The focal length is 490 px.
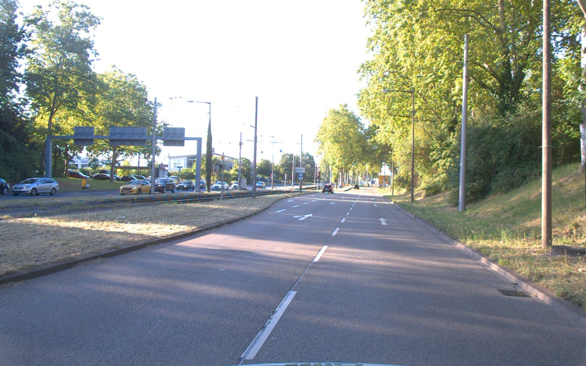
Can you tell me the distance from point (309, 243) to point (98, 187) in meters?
60.3

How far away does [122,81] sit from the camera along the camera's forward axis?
78131 mm

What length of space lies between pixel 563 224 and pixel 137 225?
12425 millimetres

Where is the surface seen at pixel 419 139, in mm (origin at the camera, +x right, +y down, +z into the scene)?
(12390, -3898, 50217)

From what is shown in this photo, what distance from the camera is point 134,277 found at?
762 cm

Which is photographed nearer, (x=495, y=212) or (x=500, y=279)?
(x=500, y=279)

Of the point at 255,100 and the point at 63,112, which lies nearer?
the point at 255,100

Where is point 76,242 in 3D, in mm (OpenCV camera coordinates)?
(-4496, 1218, 9997)

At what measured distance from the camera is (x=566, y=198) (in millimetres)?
17239

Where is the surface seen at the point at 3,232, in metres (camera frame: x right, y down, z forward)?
(-7.06, 1.20, 11.83)

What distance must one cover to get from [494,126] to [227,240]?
2314 cm

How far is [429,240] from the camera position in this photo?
50.7 ft

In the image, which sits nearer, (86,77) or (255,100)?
(255,100)

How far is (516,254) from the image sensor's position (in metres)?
10.9

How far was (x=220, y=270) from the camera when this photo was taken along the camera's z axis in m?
8.64

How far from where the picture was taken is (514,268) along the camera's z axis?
31.9 feet

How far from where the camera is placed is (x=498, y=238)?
45.7 feet

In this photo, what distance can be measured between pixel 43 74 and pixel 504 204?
52.1m

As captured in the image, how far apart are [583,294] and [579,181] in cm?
1435

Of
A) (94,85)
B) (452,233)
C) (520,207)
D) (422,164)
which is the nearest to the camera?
(452,233)

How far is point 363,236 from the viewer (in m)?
15.9

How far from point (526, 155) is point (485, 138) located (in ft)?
7.92

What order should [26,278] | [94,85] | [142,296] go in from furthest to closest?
1. [94,85]
2. [26,278]
3. [142,296]
